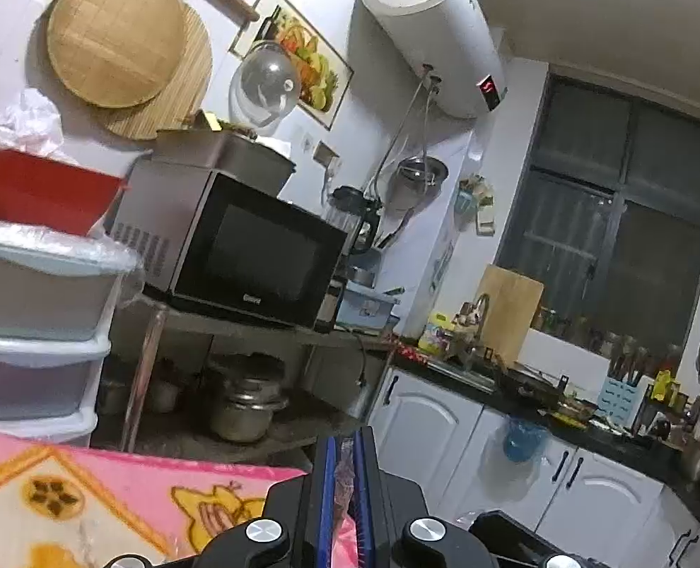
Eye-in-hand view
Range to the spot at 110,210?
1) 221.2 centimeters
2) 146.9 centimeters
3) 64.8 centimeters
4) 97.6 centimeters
4

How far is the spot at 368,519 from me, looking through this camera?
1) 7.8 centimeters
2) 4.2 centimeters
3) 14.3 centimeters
1

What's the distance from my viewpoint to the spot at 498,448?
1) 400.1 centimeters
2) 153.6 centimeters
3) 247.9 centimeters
2

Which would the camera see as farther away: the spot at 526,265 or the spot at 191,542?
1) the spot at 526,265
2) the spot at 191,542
1

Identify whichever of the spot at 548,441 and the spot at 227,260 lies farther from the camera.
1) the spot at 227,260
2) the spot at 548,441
2

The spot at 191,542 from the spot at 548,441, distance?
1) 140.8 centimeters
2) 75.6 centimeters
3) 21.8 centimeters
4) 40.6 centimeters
1

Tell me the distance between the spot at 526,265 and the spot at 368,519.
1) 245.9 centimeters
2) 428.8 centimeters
1

